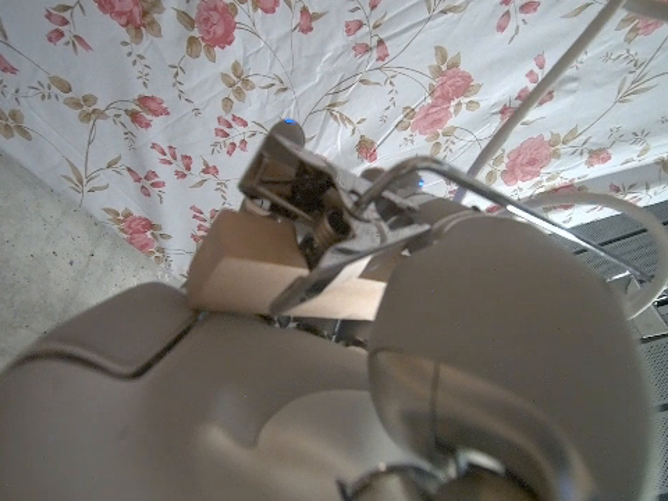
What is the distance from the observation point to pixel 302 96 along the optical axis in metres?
0.458

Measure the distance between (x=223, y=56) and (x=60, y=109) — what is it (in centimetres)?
24.2

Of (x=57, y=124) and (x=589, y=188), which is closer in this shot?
(x=57, y=124)

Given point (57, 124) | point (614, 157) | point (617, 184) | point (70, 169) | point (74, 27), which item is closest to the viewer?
point (74, 27)

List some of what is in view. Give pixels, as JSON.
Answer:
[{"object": "stick", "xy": [266, 273]}]

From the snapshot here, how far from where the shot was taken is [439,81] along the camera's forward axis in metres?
0.467

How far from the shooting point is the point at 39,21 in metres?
0.354

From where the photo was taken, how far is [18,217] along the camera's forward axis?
1.713 feet

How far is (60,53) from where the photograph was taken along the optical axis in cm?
37.8

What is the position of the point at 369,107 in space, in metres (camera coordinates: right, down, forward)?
(0.053, -0.200, 0.482)

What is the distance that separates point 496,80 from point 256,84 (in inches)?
13.75

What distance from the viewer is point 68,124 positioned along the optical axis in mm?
435

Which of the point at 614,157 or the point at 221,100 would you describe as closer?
the point at 221,100

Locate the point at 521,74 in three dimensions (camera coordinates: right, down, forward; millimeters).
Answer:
(272, -237, 474)

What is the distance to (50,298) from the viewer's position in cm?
53.4

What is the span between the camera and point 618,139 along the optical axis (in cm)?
55.5

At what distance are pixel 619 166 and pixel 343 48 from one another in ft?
1.949

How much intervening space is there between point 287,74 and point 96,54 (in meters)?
0.240
